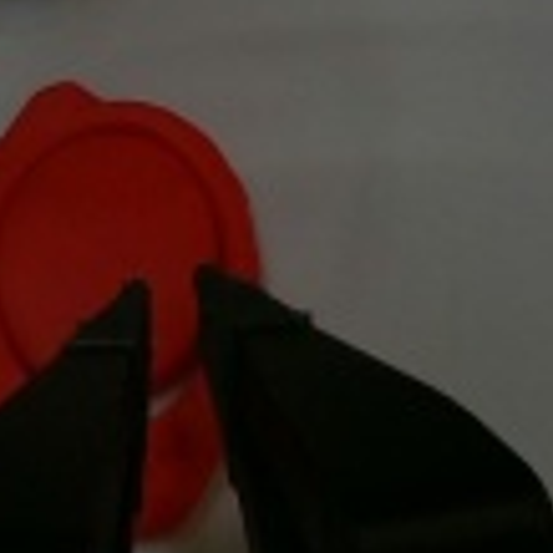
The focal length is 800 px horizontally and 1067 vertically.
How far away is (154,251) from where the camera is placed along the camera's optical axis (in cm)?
18.2

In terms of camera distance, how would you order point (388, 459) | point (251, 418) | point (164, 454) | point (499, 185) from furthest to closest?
point (499, 185)
point (164, 454)
point (251, 418)
point (388, 459)

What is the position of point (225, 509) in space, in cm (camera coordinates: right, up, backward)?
(-1.1, -3.7, -17.4)

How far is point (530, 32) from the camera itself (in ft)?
0.77

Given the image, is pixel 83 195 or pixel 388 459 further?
pixel 83 195

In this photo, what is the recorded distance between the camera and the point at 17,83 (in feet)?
0.68

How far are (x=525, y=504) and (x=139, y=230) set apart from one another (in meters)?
0.12

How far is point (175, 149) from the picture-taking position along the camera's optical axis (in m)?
0.19

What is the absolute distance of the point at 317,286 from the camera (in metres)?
0.20

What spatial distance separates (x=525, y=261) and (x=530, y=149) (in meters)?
0.03

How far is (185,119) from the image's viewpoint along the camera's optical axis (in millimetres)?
210

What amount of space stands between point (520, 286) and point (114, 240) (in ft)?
0.32

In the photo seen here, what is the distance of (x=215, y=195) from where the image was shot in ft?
0.62

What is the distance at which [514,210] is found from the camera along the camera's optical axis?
0.21 metres

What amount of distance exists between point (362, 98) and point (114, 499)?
0.492ft

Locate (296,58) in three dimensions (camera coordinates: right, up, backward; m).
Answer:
(0.005, 0.046, -0.222)

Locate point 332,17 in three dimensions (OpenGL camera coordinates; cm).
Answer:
(1.6, 5.6, -22.8)

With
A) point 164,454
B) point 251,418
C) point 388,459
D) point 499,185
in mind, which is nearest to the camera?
point 388,459

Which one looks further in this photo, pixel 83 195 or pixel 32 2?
pixel 32 2

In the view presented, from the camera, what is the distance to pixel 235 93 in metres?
0.21

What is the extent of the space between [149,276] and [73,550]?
0.11 meters
